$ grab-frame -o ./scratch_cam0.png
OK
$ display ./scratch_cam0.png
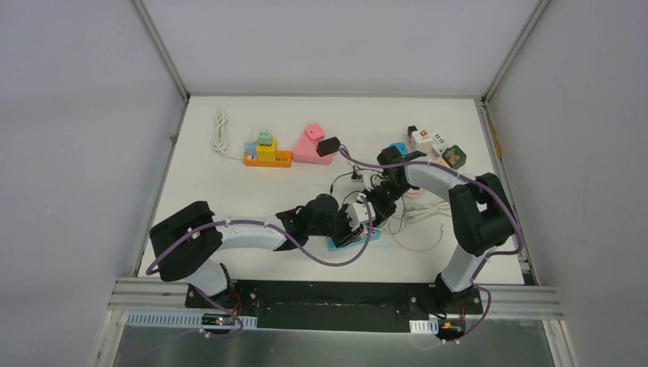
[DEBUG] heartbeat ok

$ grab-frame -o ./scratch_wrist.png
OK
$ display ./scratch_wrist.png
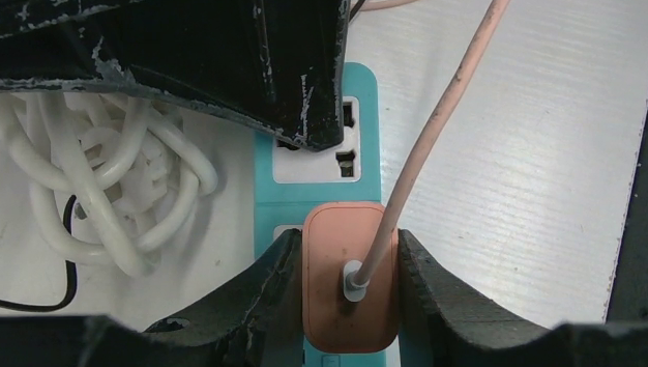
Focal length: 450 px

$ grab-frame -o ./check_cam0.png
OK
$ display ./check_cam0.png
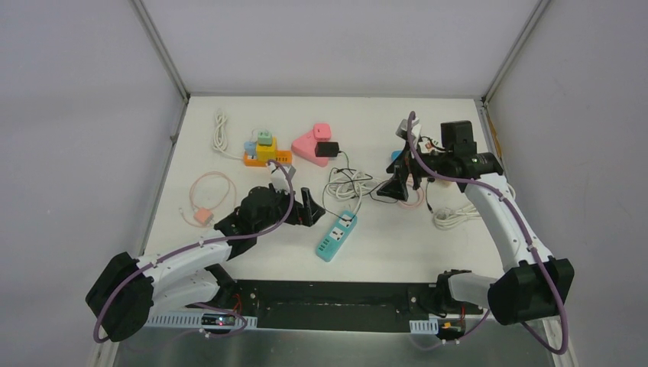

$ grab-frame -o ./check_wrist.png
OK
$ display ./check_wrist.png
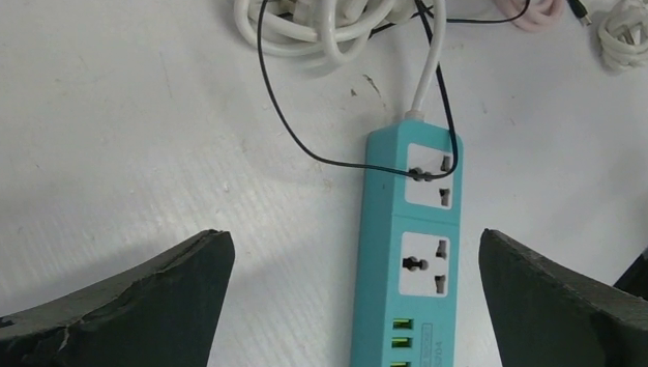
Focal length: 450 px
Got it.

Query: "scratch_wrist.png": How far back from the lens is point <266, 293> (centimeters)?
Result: roughly 9.3 centimeters
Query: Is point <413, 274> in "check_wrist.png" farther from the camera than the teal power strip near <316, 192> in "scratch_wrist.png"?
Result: yes
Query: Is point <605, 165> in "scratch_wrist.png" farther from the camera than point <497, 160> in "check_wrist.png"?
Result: no
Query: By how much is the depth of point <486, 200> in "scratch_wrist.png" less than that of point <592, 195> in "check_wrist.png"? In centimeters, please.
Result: 17.1 centimeters
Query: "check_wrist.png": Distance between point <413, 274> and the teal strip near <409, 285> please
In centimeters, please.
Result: roughly 0.7 centimeters
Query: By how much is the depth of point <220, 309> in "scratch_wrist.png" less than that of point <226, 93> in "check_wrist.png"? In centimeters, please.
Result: 15.6 centimeters
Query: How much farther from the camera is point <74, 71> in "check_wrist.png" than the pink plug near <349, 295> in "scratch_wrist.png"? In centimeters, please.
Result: 8.6 centimeters
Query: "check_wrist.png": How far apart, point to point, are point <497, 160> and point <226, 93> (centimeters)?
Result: roughly 19.9 centimeters
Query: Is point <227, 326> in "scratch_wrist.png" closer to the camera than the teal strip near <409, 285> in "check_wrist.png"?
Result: yes
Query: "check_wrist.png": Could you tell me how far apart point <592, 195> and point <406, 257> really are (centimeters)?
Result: roughly 23.1 centimeters
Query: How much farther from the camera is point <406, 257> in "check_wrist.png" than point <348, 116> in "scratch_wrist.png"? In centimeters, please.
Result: 6.1 centimeters
